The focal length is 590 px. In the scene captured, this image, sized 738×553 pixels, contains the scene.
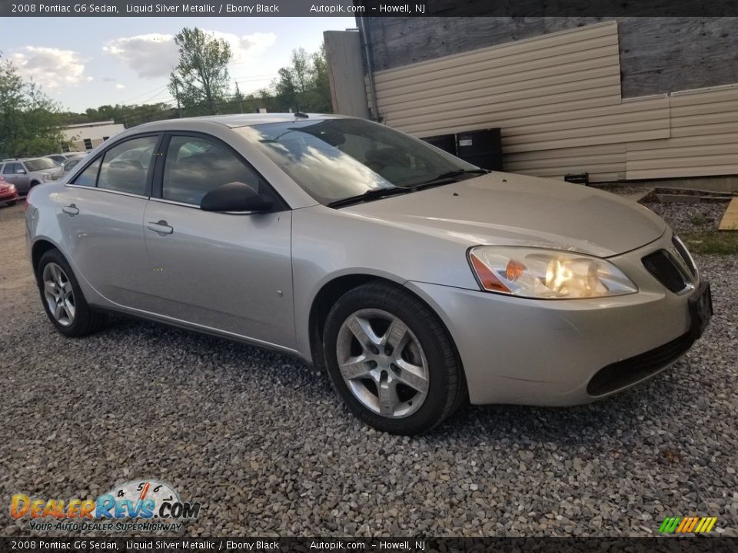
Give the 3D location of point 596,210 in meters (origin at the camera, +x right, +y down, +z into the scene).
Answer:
(1.13, -0.33, 2.94)

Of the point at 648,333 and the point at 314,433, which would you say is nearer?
the point at 648,333

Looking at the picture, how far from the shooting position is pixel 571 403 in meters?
2.43

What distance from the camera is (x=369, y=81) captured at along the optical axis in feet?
35.2

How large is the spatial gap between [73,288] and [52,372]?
0.69 m

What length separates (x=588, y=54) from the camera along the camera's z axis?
845 centimetres

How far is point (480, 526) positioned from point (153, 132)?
316 centimetres

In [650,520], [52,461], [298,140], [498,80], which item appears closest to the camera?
[650,520]

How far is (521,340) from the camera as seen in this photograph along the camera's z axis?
7.74 ft

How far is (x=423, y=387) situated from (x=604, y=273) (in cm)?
91

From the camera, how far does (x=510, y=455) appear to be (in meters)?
2.57

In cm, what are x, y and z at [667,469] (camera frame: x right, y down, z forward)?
(119, 77, 235)

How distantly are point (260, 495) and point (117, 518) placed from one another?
59 cm

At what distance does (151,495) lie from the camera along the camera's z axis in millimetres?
2539

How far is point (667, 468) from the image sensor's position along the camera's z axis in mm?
2361

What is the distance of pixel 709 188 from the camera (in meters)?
8.03

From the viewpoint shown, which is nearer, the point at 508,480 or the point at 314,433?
the point at 508,480

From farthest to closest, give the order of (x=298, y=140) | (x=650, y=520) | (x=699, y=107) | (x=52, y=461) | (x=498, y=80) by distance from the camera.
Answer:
(x=498, y=80) → (x=699, y=107) → (x=298, y=140) → (x=52, y=461) → (x=650, y=520)

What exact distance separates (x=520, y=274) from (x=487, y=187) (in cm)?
110

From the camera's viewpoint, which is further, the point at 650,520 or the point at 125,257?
the point at 125,257

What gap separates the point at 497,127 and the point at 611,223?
6.98 m

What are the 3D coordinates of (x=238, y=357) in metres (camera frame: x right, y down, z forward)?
(-0.87, 0.54, 3.92)

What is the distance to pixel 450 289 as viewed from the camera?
2453mm
